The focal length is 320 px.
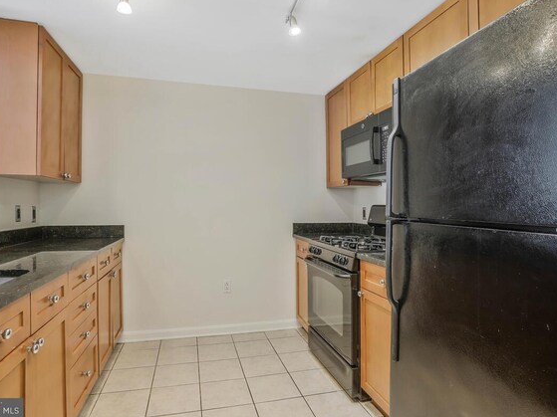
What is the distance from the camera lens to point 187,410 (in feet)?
6.09

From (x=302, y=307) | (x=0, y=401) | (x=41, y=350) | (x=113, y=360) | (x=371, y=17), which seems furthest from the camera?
(x=302, y=307)

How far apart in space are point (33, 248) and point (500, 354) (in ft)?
7.89

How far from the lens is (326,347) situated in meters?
2.27

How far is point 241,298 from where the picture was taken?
10.0 feet

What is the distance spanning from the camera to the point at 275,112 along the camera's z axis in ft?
10.3

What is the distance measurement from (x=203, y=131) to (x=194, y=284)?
139cm

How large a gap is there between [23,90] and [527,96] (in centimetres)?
243

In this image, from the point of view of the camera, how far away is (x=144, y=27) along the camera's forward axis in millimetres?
1986

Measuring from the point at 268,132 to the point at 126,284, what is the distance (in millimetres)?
1879

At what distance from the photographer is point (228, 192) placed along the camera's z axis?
3.02 metres

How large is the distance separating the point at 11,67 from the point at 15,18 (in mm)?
282

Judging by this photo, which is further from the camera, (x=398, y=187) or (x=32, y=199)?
(x=32, y=199)

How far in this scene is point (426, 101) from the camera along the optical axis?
1.11m

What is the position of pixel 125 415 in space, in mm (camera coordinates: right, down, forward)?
(-857, 1156, 1797)

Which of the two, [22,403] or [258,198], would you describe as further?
[258,198]

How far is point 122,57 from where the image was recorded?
241cm

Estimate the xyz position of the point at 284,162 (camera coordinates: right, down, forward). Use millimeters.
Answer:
(57, -446, 3162)

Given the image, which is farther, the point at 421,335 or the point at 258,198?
the point at 258,198

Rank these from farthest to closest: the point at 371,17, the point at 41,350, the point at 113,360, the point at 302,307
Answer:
the point at 302,307 > the point at 113,360 > the point at 371,17 > the point at 41,350

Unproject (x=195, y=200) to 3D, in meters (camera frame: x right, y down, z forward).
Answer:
(-0.75, -0.07, 2.94)

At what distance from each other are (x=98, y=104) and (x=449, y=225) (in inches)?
112

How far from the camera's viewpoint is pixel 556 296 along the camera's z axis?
73 cm
